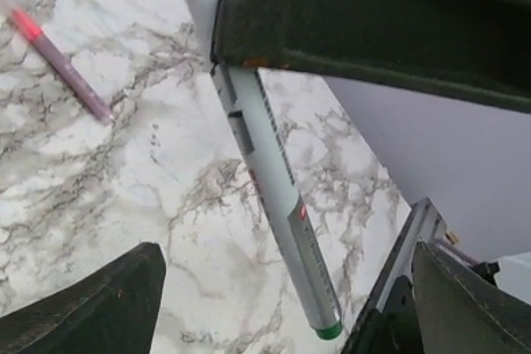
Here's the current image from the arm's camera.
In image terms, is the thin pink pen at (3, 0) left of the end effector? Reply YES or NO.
YES
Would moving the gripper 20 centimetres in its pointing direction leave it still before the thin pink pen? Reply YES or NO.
YES
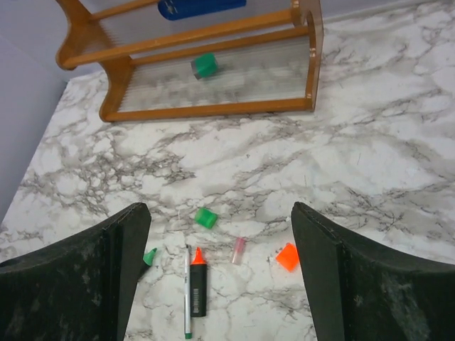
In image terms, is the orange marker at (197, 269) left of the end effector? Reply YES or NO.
YES
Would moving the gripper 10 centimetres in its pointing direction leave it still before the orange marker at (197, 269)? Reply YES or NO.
NO
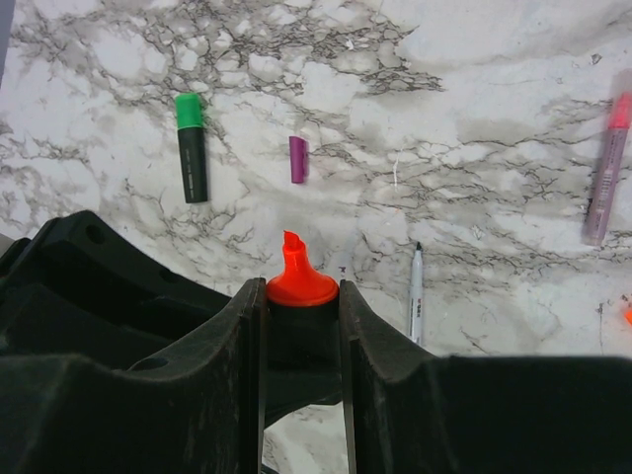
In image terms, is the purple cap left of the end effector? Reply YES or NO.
YES
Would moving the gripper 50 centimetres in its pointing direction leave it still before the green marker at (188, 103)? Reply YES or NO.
NO
